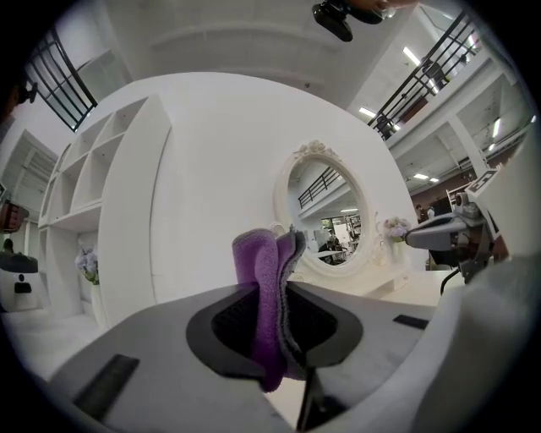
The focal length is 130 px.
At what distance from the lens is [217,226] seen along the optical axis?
501mm

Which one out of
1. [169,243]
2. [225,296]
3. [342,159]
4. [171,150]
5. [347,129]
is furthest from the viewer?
[347,129]

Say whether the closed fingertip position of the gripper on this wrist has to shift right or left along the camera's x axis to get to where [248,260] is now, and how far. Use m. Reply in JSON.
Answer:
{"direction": "left", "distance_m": 0.029}

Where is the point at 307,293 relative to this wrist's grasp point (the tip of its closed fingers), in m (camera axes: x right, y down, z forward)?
(0.018, 0.003, -0.026)

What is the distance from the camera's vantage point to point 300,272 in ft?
1.529

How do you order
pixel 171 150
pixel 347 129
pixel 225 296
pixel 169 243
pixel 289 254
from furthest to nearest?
pixel 347 129 → pixel 171 150 → pixel 169 243 → pixel 289 254 → pixel 225 296

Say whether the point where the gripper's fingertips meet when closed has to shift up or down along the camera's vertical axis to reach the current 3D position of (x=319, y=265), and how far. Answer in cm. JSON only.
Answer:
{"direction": "down", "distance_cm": 14.3}

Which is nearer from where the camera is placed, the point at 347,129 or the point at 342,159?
the point at 342,159

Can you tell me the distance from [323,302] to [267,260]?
5.2 cm

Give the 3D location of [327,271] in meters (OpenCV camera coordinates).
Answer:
(0.229, 0.228, 0.478)

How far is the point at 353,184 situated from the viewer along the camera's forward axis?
66.1 centimetres

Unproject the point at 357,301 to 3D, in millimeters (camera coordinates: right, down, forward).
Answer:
(52, 52, 61)

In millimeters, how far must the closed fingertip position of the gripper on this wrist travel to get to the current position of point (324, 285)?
482

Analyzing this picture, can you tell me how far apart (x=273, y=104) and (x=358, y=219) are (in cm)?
98.1

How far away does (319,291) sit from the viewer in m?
0.084

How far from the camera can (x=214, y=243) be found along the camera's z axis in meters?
0.482

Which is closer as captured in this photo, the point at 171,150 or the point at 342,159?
the point at 171,150

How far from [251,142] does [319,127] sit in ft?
1.717

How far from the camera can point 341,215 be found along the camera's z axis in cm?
64.8

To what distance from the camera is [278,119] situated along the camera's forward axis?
0.714 m

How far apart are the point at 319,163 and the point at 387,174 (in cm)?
67.3

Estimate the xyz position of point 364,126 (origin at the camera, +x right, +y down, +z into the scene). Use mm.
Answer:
(935, -913, 955)

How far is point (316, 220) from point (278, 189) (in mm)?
245

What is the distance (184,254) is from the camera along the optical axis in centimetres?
44.9

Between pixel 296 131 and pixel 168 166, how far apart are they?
30.01 inches

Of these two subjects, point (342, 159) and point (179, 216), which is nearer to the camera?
point (179, 216)

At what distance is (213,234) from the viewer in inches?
19.28
